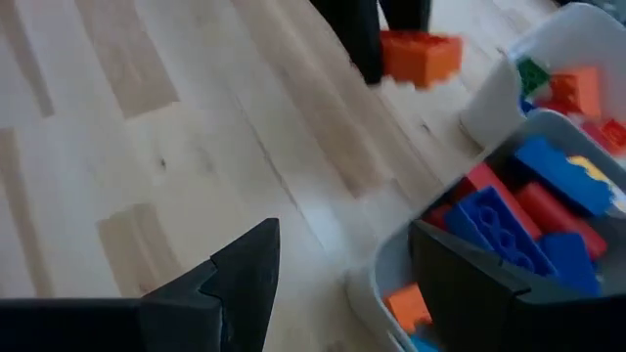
(1) In gripper-forward terms, how far away is the green block at pixel (535, 77) from the tips?
A. 23.9 cm B. 16.7 cm
Solution: A
(2) how much up/down does the arm need to go, in the gripper frame, to face the orange block at pixel (423, 55) straight on
A. 5.8 cm down B. 5.8 cm up
Solution: B
(3) To have my jaws aim straight at the green block at pixel (535, 77), which way in my camera view: up or down?
A. down B. up
Solution: B
(4) My fingers vs the orange block at pixel (423, 55): how far apart, left to right?
A. 4.7 cm right B. 4.7 cm left
Solution: A
(5) Along the tool's pointing axis, how far past the tip is the orange block at pixel (423, 55)?
A. 9.2 cm B. 4.4 cm
Solution: A
